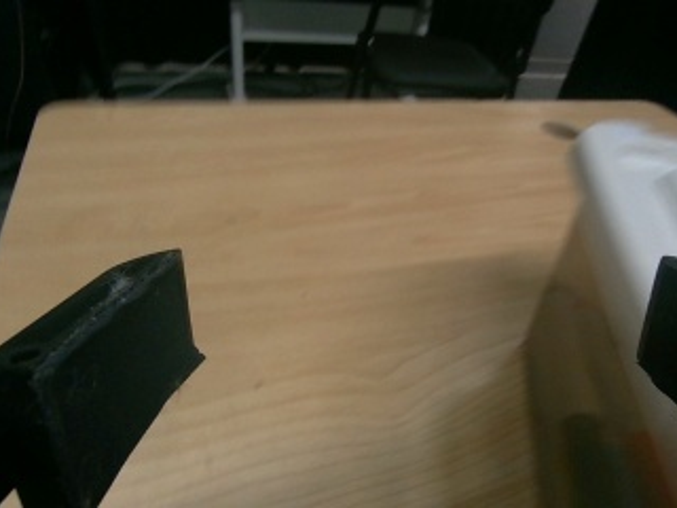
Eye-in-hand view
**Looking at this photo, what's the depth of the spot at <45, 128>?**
423 millimetres.

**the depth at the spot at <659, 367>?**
83 millimetres.

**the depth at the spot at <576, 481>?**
215 millimetres.

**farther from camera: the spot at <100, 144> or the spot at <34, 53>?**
The spot at <34, 53>.

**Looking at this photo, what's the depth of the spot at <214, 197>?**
364 millimetres.

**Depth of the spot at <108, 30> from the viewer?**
1842 millimetres.

